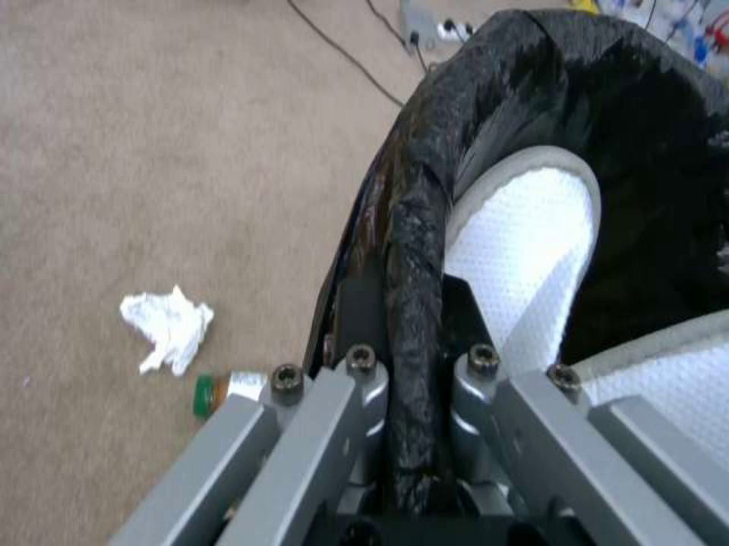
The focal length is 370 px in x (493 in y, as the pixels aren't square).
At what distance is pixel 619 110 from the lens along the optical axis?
154 millimetres

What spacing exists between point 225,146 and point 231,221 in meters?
0.17

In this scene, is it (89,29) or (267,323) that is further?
(89,29)

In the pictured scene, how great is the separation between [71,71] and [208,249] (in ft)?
1.50

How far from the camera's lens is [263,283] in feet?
2.03

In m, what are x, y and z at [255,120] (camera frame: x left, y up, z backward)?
(0.245, 0.257, -0.852)

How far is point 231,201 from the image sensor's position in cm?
69.6

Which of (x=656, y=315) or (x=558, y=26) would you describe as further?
(x=656, y=315)

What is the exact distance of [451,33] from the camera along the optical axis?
4.921ft

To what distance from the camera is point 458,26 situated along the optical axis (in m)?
1.54

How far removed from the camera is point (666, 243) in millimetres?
188

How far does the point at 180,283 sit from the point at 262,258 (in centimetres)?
13.4

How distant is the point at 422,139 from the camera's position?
10.5cm

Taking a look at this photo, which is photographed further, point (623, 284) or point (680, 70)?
point (623, 284)

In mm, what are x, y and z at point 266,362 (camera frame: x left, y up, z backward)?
(140, -102, -544)

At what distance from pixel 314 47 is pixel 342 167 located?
1.493ft

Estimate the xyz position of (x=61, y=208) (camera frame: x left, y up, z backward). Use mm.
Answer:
(470, 71, -579)

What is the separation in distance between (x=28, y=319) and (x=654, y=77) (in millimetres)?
649

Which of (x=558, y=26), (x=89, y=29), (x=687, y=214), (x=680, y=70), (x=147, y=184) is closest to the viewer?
(x=558, y=26)

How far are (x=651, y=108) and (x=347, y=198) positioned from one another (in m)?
0.67

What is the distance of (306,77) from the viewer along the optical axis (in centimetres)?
102.7

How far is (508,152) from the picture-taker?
163mm

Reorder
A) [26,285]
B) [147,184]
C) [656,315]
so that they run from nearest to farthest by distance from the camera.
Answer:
[656,315]
[26,285]
[147,184]
